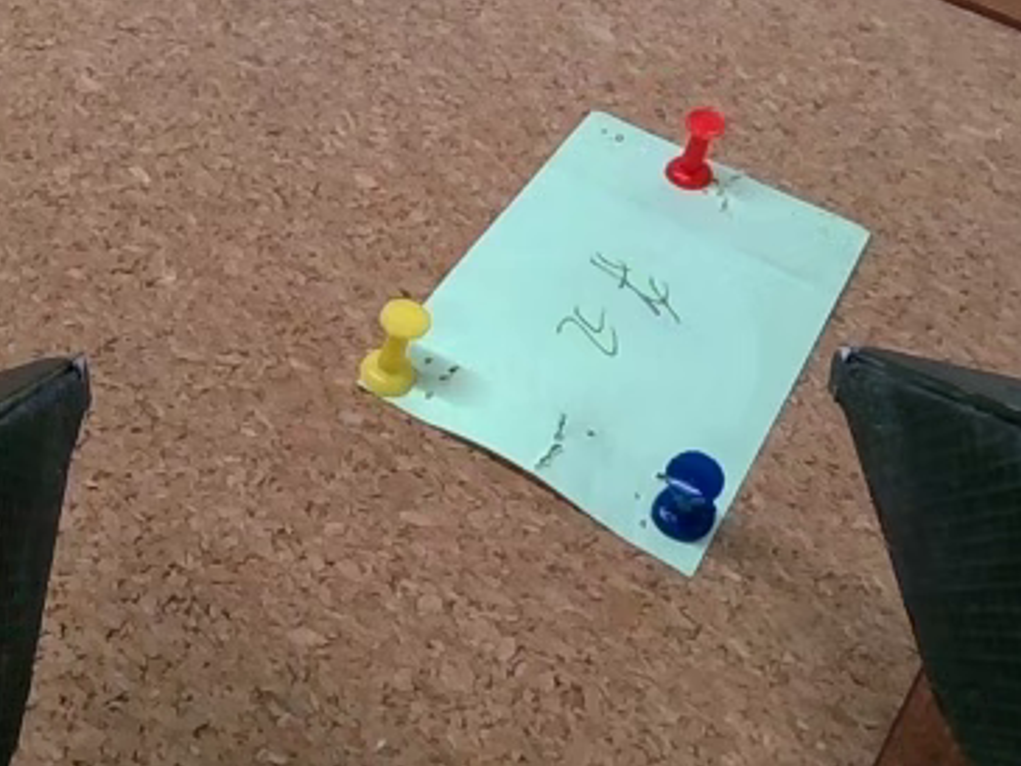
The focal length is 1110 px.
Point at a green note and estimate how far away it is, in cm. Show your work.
Pixel: (630, 320)
Endpoints: (478, 239), (780, 404)
Size in the image = √((780 - 478)² + (404 - 239)²) = 344 px
True size ≈ 4.9 cm
Depth = focal length · true size / size in the image = 1110 · 4.9 / 344 = 15.8 cm
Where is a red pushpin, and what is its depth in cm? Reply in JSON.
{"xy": [686, 171], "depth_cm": 18.2}
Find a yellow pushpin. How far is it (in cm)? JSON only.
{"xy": [387, 373], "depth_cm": 14.9}
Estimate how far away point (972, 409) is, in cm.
8.3
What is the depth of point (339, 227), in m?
0.17
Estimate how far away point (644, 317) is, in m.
0.16
